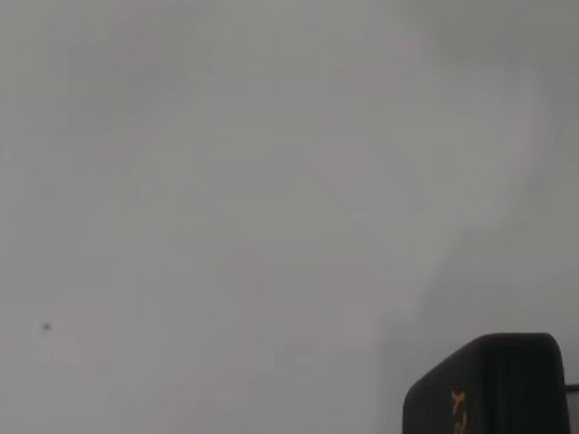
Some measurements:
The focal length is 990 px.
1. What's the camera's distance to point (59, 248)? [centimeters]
Its depth is about 36.2 centimeters.
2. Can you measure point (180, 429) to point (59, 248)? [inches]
Best guess: 3.4 inches.
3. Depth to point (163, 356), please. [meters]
It's about 0.332 meters away.
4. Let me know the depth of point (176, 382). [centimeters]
The camera is 32.8 centimeters from point (176, 382).
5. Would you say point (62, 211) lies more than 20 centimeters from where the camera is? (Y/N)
Y
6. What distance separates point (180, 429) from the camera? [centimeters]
Somewhere near 32.2 centimeters.
